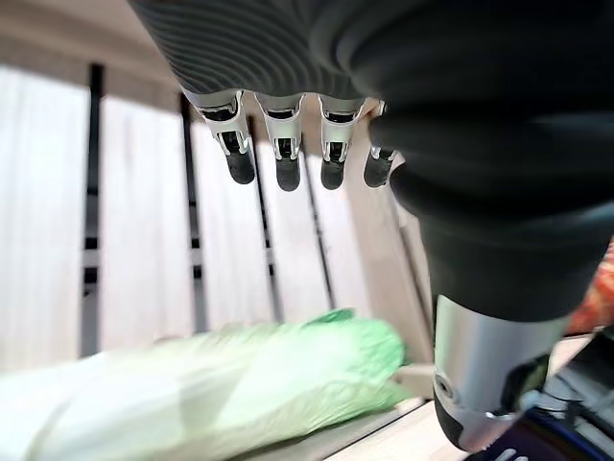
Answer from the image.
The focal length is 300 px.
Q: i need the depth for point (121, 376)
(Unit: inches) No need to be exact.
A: approximately 8 in
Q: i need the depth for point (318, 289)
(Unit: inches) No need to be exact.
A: approximately 15 in
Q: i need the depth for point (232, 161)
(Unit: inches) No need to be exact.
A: approximately 6 in
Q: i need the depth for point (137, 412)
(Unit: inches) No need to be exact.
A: approximately 7 in
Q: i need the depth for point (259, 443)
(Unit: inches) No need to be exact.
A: approximately 8 in
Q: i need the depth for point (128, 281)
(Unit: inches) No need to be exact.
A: approximately 10 in
